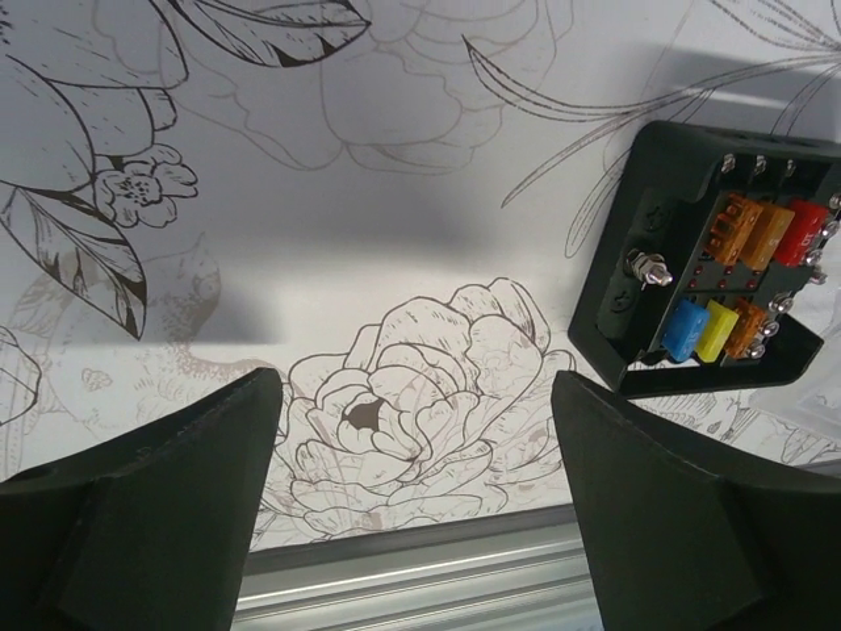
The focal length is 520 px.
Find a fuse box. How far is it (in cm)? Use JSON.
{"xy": [723, 220], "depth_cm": 14.9}
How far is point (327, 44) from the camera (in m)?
0.12
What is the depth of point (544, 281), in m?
0.18
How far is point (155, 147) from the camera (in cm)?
12.4
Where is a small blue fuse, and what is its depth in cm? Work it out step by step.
Pixel: (687, 322)
Edge pixels: (672, 355), (696, 305)
Size in the image = √((696 - 672)² + (355 - 305)²) = 55 px
Physical size ≈ 1.8 cm
Depth = focal length × physical size / size in the image = 520 × 1.8 / 55 = 17.0 cm
